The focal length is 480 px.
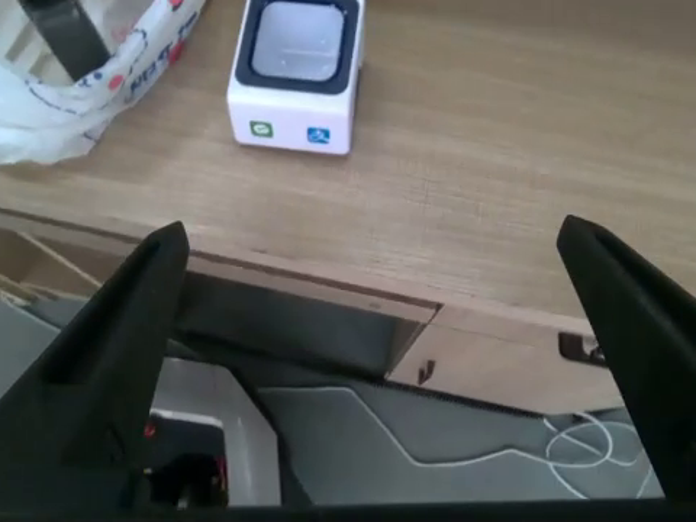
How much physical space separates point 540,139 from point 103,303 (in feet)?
1.324

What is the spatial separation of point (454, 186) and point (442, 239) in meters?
0.050

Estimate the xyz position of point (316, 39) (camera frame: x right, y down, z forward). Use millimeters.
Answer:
(-24, -167, 356)

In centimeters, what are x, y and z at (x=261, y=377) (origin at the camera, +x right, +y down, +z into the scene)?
(-18.9, 25.5, 102.8)

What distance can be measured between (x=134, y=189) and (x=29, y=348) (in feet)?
2.886

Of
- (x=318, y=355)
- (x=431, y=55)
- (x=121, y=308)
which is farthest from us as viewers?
(x=318, y=355)

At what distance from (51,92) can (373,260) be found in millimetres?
261

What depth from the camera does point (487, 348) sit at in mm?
539

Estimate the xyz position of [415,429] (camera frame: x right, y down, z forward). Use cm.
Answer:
(14.7, 37.1, 104.3)

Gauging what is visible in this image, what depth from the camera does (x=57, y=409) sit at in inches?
2.71

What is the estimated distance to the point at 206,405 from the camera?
0.831 metres

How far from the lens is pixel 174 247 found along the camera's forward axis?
0.111m

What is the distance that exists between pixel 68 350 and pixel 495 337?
17.71 inches

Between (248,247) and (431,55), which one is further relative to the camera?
(431,55)

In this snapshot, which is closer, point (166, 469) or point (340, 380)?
point (166, 469)

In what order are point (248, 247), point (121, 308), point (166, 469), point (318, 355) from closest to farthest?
point (121, 308), point (248, 247), point (166, 469), point (318, 355)

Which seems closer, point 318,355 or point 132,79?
point 132,79

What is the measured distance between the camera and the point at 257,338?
1026 millimetres

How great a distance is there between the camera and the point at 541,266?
37.1 centimetres

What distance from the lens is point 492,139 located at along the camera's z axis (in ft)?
1.347

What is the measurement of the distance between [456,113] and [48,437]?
0.410 m

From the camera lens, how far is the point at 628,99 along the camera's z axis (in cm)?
43.4

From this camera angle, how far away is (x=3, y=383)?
1.002 metres
